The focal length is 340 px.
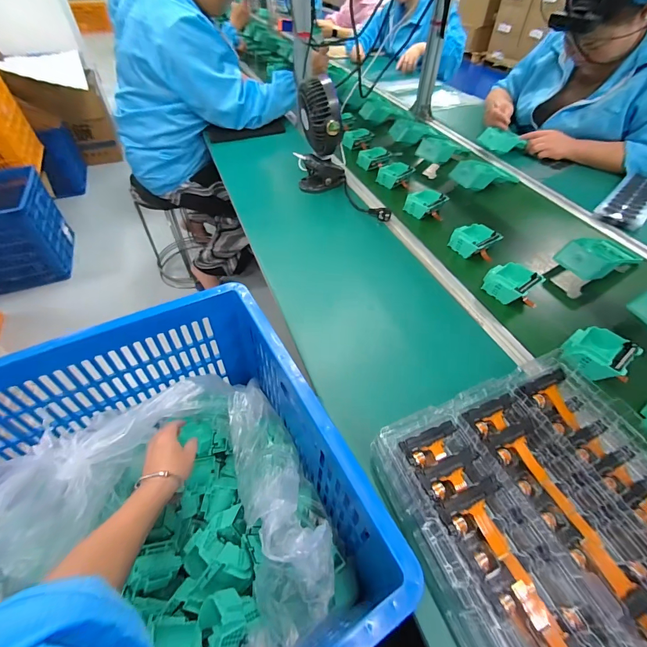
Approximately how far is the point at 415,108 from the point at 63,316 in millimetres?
1929

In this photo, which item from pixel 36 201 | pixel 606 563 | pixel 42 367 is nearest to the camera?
pixel 606 563

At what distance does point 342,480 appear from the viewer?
1.760ft

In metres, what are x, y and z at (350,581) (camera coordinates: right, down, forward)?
(0.039, 0.377, 0.494)

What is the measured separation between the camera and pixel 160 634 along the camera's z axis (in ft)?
1.473

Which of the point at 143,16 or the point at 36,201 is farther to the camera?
the point at 36,201

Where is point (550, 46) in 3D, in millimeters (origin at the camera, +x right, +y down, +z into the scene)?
(746, -910, 1111)

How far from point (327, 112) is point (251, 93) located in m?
0.540

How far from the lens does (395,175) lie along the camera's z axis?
0.899 meters

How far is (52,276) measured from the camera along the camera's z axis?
1828 mm

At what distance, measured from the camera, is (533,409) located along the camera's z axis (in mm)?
391

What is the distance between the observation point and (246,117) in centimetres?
115.9

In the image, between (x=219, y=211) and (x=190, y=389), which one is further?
(x=219, y=211)

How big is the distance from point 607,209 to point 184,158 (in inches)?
52.12

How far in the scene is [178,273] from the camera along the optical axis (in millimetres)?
1843

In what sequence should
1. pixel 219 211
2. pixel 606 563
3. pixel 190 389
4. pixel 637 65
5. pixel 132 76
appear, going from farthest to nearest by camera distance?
pixel 219 211 → pixel 132 76 → pixel 637 65 → pixel 190 389 → pixel 606 563

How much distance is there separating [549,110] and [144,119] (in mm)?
1333

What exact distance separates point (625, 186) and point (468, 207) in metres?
0.467

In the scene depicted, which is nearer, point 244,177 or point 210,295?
point 210,295

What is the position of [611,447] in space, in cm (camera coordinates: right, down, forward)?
(33.2, 14.3, 39.0)

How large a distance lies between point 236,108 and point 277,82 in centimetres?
16.9

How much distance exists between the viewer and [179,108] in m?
1.117

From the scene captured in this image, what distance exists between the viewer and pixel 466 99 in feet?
5.333
